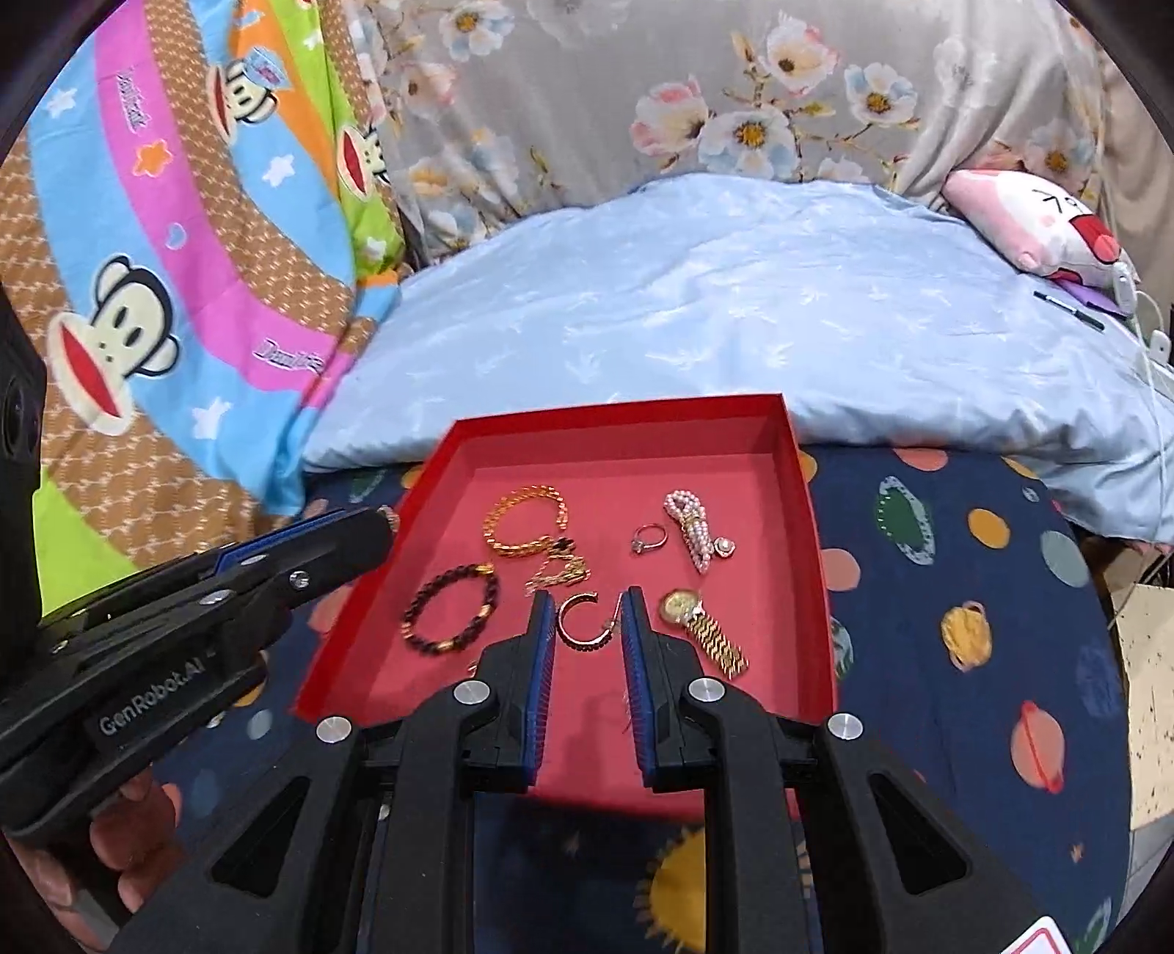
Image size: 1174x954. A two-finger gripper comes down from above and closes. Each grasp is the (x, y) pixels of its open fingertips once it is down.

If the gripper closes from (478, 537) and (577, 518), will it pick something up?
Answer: Yes

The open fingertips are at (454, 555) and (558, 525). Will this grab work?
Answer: No

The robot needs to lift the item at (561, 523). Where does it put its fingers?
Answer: [[473, 539], [583, 506]]

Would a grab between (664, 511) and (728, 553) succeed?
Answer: No

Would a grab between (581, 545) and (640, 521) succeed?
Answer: No

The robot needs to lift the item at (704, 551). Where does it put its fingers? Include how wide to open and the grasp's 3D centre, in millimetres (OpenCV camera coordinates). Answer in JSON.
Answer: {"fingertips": [[663, 539], [721, 516]], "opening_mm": 39, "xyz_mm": [61, 20, 265]}

